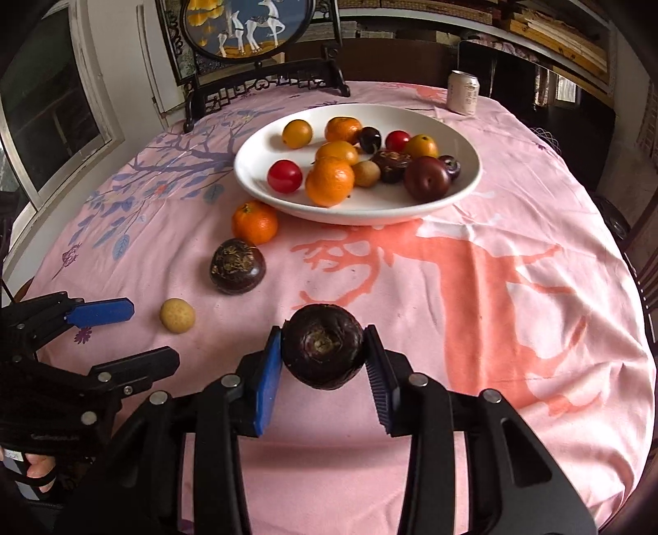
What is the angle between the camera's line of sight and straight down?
About 38°.
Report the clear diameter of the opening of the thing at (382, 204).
About 24.7 centimeters.
